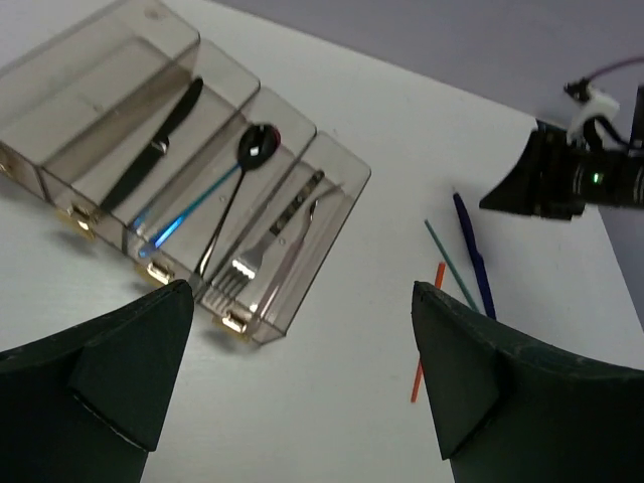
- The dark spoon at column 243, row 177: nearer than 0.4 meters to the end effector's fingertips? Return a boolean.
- True
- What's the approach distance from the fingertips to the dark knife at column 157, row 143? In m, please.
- 0.265 meters
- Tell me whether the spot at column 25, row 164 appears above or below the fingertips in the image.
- Above
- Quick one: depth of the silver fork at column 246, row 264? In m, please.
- 0.409 meters
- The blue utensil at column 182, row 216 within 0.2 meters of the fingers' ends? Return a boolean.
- False
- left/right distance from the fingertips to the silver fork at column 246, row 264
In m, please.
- Left: 0.067 meters
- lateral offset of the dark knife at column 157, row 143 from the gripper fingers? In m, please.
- Left: 0.163 meters
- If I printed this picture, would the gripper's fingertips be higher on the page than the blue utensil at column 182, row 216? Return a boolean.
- False
